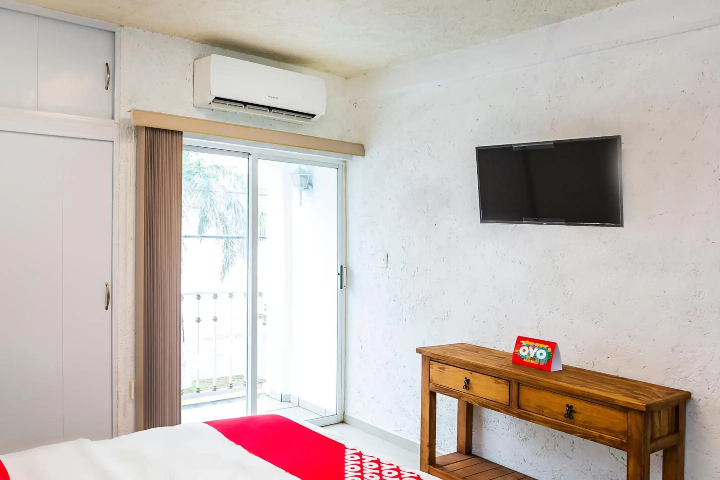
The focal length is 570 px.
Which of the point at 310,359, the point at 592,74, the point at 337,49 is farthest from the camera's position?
the point at 310,359

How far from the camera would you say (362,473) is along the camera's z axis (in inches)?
74.2

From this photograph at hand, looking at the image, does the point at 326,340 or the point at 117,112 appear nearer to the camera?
the point at 117,112

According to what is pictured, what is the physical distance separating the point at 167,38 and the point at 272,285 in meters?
1.76

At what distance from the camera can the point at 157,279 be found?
3.36 meters

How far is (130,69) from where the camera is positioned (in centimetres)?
330

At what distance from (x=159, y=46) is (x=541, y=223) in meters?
2.45

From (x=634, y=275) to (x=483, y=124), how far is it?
1257 millimetres

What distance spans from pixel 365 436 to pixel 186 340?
148cm

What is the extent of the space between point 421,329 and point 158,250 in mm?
1758

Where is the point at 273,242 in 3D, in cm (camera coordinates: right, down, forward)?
(-62, 2, 408)

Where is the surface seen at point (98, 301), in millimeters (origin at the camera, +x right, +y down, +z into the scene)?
(-1483, 348, 3223)

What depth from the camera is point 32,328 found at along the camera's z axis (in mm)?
3010

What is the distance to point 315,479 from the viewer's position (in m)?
1.83

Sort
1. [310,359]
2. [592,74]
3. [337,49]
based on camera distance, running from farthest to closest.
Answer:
[310,359]
[337,49]
[592,74]

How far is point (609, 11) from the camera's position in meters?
2.79

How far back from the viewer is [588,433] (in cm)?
246

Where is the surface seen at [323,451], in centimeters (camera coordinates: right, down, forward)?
(-13, 77, 208)

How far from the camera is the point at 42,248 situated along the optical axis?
304cm

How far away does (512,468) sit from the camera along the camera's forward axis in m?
3.25

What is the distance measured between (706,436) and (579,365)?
2.07ft

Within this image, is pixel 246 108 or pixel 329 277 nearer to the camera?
pixel 246 108

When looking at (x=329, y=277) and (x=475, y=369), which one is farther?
(x=329, y=277)
